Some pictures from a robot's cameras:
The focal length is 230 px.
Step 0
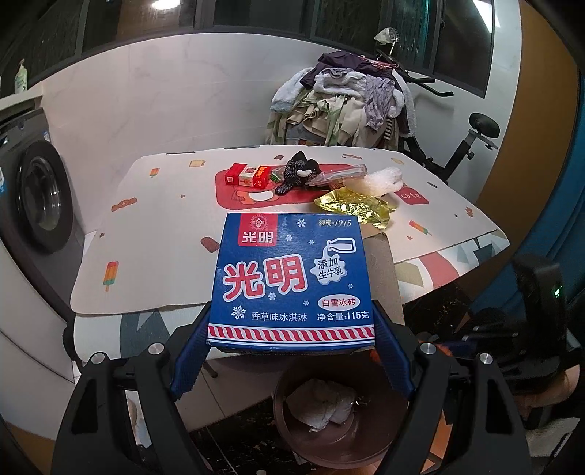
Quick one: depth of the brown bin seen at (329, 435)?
0.411 m
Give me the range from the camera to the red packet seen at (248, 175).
0.437 m
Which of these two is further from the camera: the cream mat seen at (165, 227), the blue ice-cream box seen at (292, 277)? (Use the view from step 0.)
The cream mat
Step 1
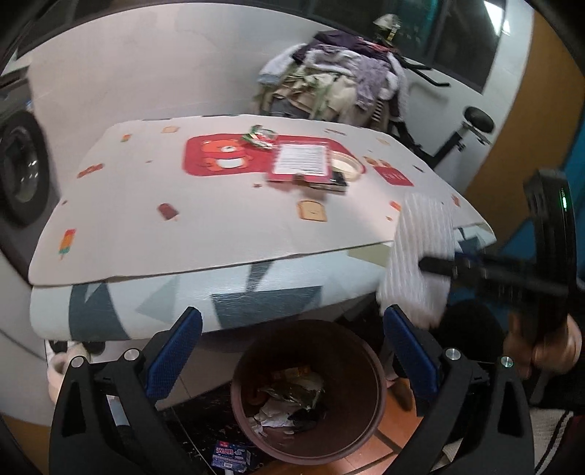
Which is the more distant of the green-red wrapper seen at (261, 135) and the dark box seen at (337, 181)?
The green-red wrapper
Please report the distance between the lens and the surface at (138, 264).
0.209 m
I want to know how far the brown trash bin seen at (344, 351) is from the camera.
0.399 m
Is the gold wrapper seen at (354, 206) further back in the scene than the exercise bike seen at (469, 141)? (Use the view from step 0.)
No
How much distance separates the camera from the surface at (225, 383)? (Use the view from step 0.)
0.570 m
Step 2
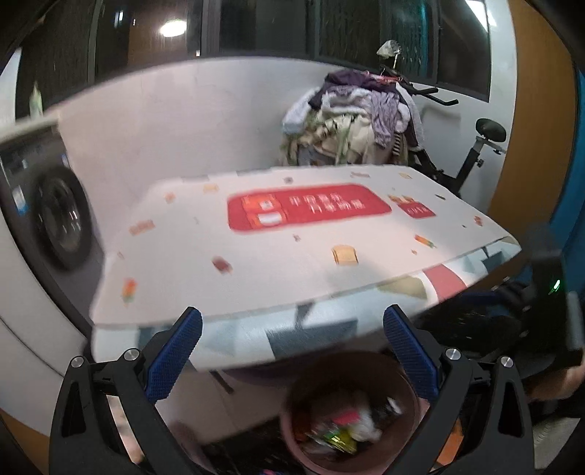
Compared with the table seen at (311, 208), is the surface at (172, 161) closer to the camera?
No
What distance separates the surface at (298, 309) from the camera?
0.288 m
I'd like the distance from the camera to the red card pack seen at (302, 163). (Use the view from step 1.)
0.372 m
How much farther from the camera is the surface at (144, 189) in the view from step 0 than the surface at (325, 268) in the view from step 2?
0.062 m
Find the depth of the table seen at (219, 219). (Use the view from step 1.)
0.278 m
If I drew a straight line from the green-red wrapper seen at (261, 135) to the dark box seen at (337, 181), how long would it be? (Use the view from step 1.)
0.201 m
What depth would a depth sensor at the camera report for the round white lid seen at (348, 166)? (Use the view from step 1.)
0.451 m
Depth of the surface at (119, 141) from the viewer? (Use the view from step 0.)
0.813 m
